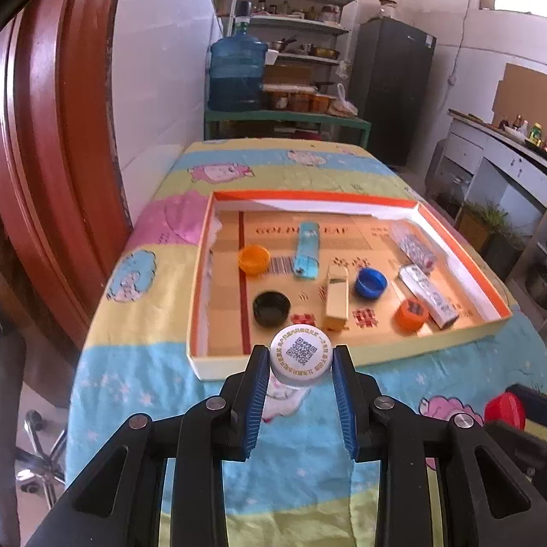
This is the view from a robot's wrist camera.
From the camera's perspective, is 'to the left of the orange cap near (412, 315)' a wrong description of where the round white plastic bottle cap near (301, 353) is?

No

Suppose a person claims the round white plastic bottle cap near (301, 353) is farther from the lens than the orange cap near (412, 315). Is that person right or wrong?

Wrong

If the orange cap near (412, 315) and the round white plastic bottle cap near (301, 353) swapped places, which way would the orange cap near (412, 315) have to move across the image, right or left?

Left

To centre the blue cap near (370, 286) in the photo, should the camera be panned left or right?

Right

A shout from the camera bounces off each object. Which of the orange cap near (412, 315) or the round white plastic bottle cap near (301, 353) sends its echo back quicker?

The round white plastic bottle cap

